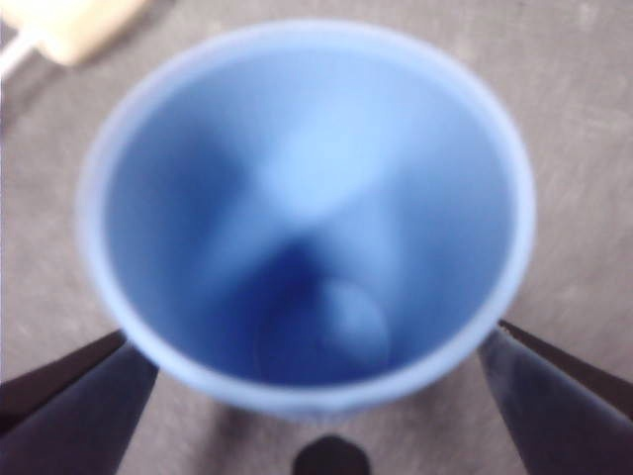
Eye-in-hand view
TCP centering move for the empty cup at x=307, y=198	5 mm to the left / 33 mm up
